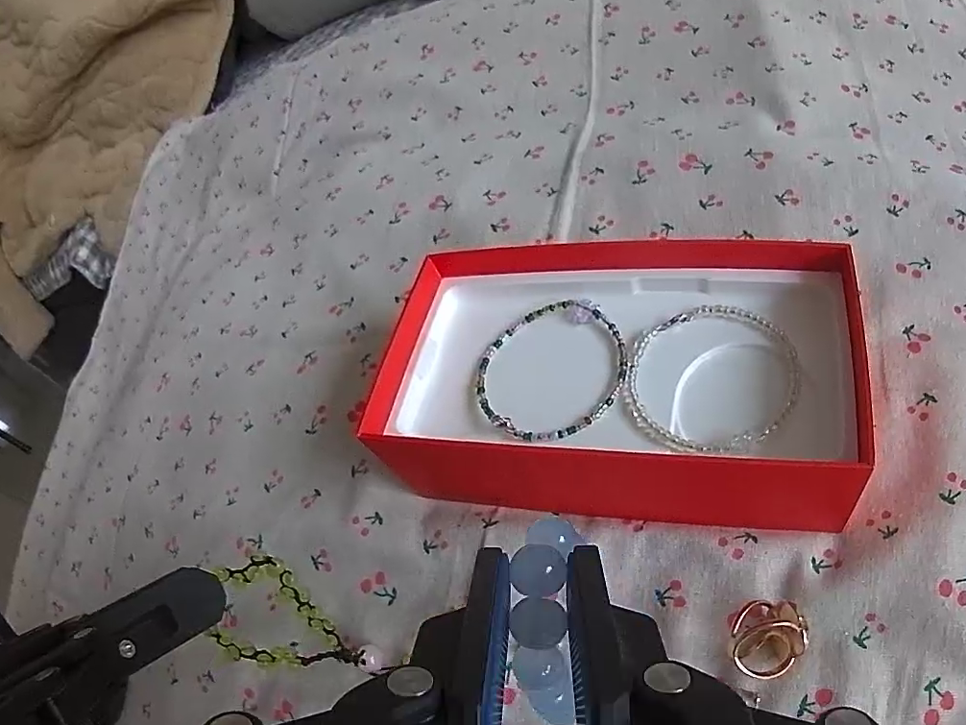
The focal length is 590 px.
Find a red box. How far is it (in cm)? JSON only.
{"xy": [762, 493], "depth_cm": 18.1}
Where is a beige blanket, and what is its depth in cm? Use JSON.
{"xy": [102, 46], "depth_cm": 59.6}
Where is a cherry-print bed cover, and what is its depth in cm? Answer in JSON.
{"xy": [912, 98], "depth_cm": 28.5}
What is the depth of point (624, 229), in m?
0.301
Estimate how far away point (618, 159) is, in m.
0.321
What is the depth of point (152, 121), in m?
0.677
